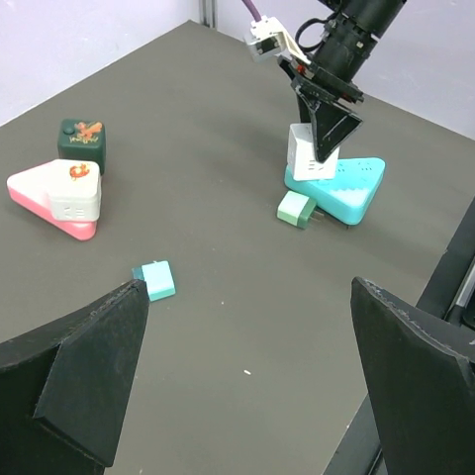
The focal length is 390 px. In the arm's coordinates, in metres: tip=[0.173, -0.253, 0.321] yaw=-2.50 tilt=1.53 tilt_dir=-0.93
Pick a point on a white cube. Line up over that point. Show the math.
White cube: at (74, 183)
Going straight down, the gripper lands at: (243, 440)
Offset right in the picture: about -0.207 m
Offset up in the picture: about 0.259 m
Picture right, in the arm's axes = (cos(yaw), sin(yaw)) = (cos(-2.50), sin(-2.50)) = (-0.801, -0.598)
Picture up, in the arm's axes = (-sin(yaw), cos(yaw)) = (0.598, -0.801)
Move = offset right * picture right + offset up * picture up = -0.207 * (-0.801, -0.598) + 0.259 * (0.598, -0.801) = (0.321, -0.084) m
Goal = tip + move = (0.173, -0.253) + (0.321, -0.084) = (0.494, -0.337) m
Distance to move = sqrt(0.321^2 + (-0.084)^2) = 0.332 m
Lined up to begin with (within 0.02 m)? 0.332 >= 0.02, so no
